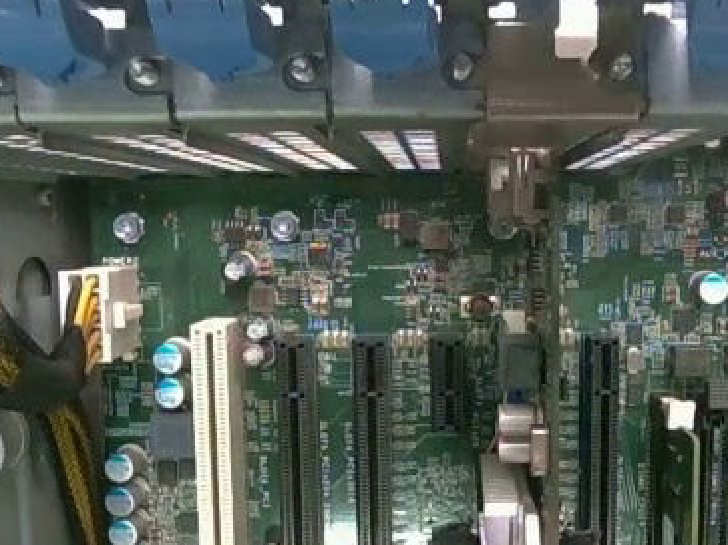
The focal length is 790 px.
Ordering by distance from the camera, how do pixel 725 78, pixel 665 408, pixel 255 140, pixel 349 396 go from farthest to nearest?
pixel 349 396
pixel 665 408
pixel 255 140
pixel 725 78

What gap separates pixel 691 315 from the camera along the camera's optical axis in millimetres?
203

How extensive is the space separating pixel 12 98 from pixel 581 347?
14.8 cm

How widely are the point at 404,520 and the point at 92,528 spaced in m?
0.084

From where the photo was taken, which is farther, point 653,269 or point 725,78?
point 653,269

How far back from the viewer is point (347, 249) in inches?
8.44

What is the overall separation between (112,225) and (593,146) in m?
0.138

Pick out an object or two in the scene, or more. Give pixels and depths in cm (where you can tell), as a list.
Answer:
- motherboard [384, 279]: 21.3 cm
- gpu [506, 536]

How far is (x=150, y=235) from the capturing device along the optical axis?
22.0cm

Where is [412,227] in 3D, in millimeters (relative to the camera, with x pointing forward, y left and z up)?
(211, -13, 12)

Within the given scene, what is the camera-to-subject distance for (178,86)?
0.347 feet

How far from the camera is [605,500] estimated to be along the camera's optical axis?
8.13 inches

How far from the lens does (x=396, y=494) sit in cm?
21.5

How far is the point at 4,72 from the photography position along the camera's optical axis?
4.28 inches

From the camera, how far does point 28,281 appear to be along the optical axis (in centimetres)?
20.8

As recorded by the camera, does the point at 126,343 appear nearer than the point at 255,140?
No

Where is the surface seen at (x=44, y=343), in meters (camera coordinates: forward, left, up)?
(0.209, 0.080, -0.018)

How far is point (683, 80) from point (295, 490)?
158 millimetres
